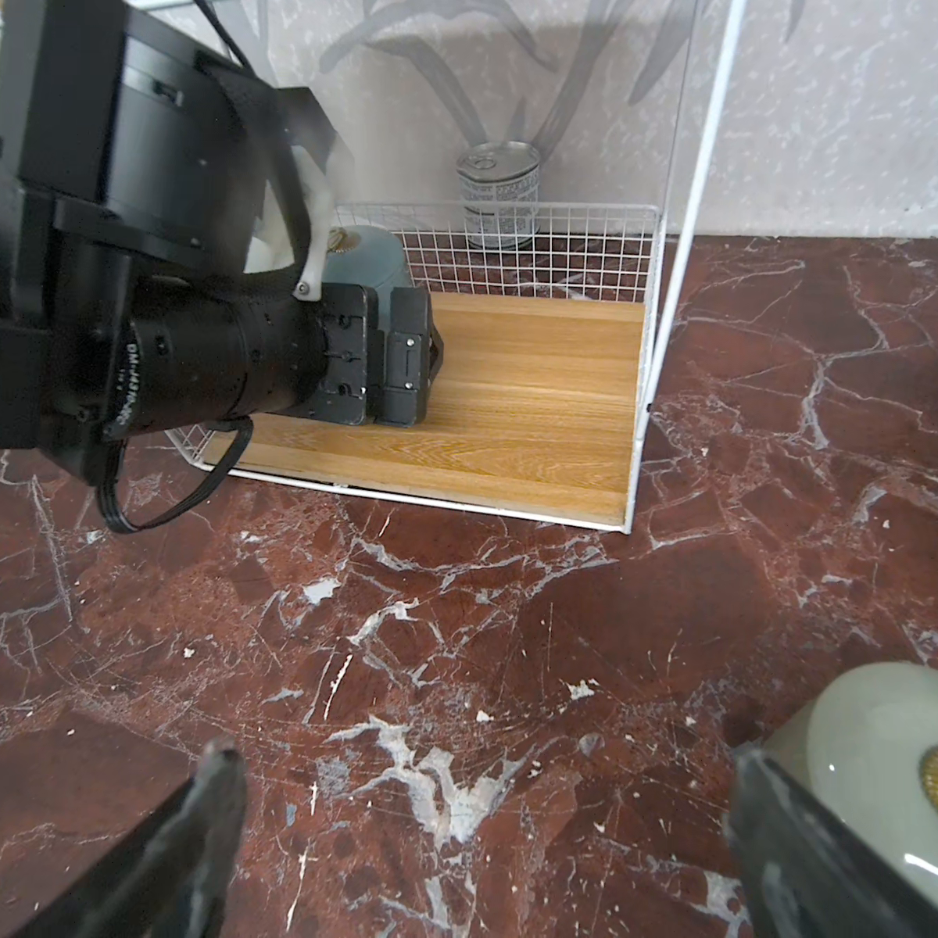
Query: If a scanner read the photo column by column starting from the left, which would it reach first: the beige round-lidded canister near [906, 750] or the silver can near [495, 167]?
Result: the silver can
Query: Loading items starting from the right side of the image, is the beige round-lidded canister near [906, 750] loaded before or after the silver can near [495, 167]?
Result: before
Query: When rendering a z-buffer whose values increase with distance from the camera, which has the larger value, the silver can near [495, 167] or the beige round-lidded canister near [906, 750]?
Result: the silver can
